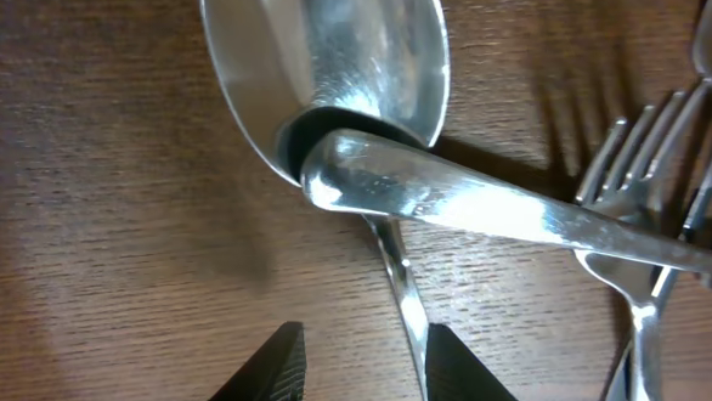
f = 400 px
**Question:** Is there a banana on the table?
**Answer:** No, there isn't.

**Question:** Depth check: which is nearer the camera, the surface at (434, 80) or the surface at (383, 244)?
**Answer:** the surface at (434, 80)

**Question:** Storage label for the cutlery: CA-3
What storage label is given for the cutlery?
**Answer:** The storage label for the cutlery is CA-3.

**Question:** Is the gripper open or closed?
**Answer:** It is open.

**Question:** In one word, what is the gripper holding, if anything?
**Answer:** Nothing

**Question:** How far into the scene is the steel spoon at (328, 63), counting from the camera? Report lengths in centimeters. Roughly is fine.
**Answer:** 8 cm

